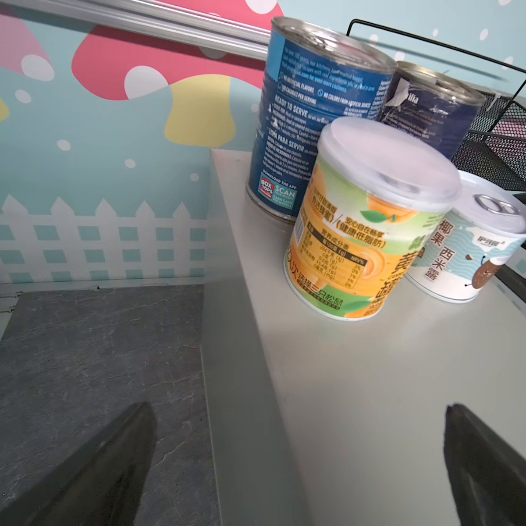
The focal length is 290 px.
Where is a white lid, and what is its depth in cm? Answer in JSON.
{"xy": [383, 159], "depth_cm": 13.6}
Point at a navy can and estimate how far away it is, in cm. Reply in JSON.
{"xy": [328, 73], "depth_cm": 16.7}
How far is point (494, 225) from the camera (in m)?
0.185
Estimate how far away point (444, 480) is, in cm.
13.0
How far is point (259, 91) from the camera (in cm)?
44.7
